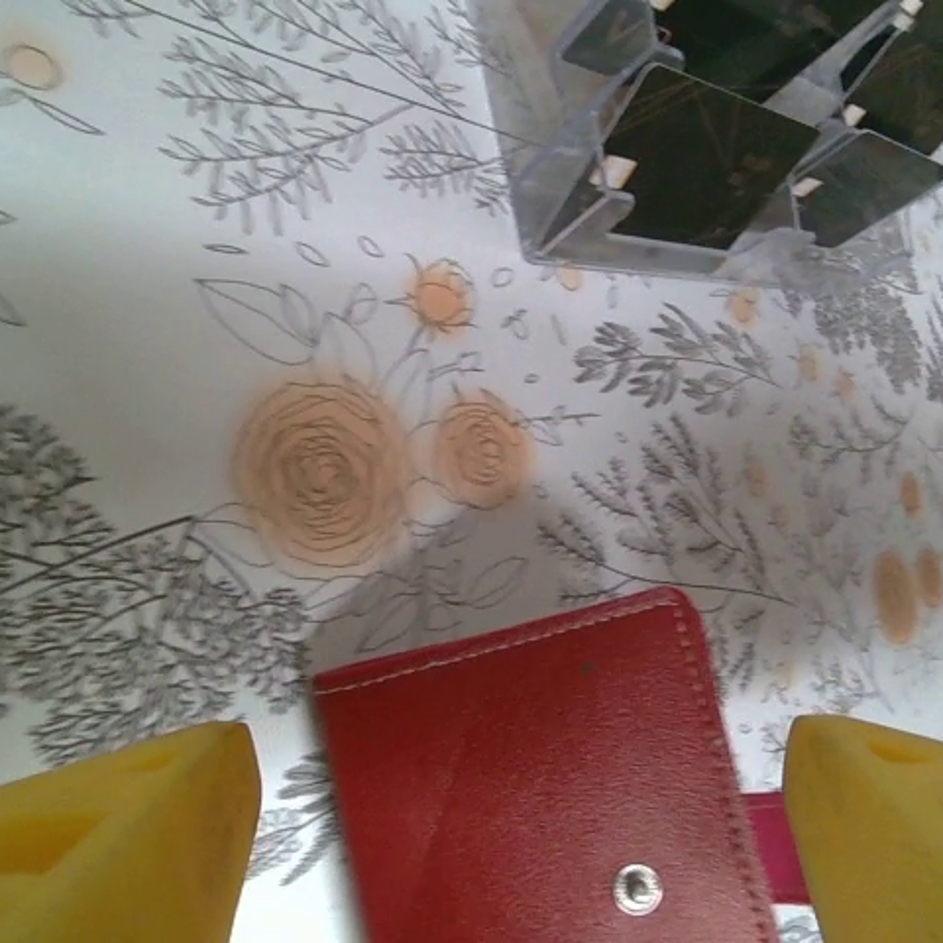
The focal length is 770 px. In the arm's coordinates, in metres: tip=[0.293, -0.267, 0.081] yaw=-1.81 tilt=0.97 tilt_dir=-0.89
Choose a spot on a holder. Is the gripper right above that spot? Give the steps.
Holder: at (521, 757)
Spot straight below the gripper: (284, 731)
Offset right in the picture ≈ 0.034 m
Offset up in the picture ≈ -0.006 m
Picture right, in the arm's axes = (cos(yaw), sin(yaw)) = (cos(-1.81), sin(-1.81)) = (-0.237, -0.972)
Picture up, in the arm's axes = (-sin(yaw), cos(yaw)) = (0.972, -0.237)
Move = offset right × picture right + offset up × picture up = 0.034 × (-0.237, -0.972) + (-0.006) × (0.972, -0.237) = (-0.014, -0.032) m
Goal = tip + move = (0.293, -0.267) + (-0.014, -0.032) = (0.279, -0.299) m
Length of the move = √((-0.014)² + (-0.032)²) = 0.035 m
Lined up (within 0.02 m)? 0.035 ≥ 0.02, so no
